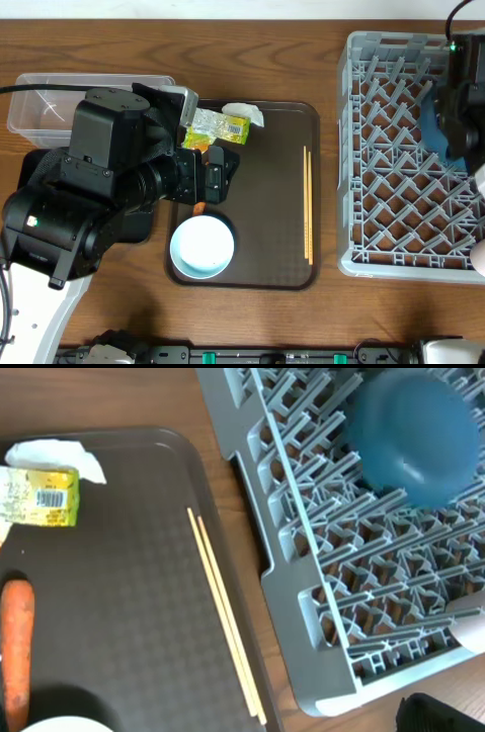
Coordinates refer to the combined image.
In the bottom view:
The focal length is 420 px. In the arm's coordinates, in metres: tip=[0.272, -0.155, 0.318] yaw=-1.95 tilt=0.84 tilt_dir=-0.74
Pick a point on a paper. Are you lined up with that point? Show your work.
Paper: at (54, 458)
Going straight down, the gripper lands at: (68, 705)
Offset right in the image ~ -0.042 m
Offset up in the image ~ 0.236 m
Image right, in the arm's axes = (cos(yaw), sin(yaw)) = (cos(-1.95), sin(-1.95)) = (-0.370, -0.929)
Image up, in the arm's axes = (-sin(yaw), cos(yaw)) = (0.929, -0.370)
Move = offset right * image right + offset up * image up = -0.042 * (-0.370, -0.929) + 0.236 * (0.929, -0.370) = (0.235, -0.048) m
New position = tip + move = (0.272, -0.155) + (0.235, -0.048) = (0.507, -0.203) m
Distance to move = sqrt(0.235**2 + (-0.048)**2) = 0.240 m
Lined up (within 0.02 m)? 0.240 >= 0.02, so no
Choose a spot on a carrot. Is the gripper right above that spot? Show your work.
Carrot: at (15, 653)
Going straight down, the gripper lands at: (68, 705)
Offset right in the image ~ -0.051 m
Offset up in the image ~ 0.043 m
Image right, in the arm's axes = (cos(yaw), sin(yaw)) = (cos(-1.95), sin(-1.95)) = (-0.370, -0.929)
Image up, in the arm's axes = (-sin(yaw), cos(yaw)) = (0.929, -0.370)
Move = offset right * image right + offset up * image up = -0.051 * (-0.370, -0.929) + 0.043 * (0.929, -0.370) = (0.059, 0.031) m
New position = tip + move = (0.272, -0.155) + (0.059, 0.031) = (0.331, -0.124) m
Distance to move = sqrt(0.059**2 + 0.031**2) = 0.067 m
Lined up (within 0.02 m)? 0.067 >= 0.02, so no
